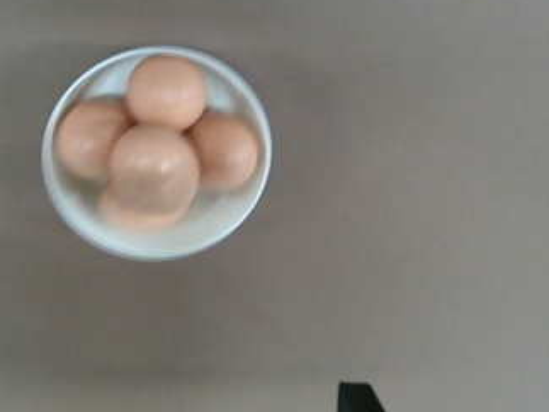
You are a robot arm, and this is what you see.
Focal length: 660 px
**The spot at [337, 89] — depth, in cm? Format: JSON**
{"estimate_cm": 39}

**Tell me whether the spot at [140, 143] is closer to the camera than the spot at [266, 397]. Format: JSON**
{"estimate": true}

**Say the depth of the eggs @ [153, 154]. Use cm. Format: JSON**
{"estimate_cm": 33}

**How far off is the spot at [97, 109] from whoever took this picture, in cm? Format: JSON**
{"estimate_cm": 33}

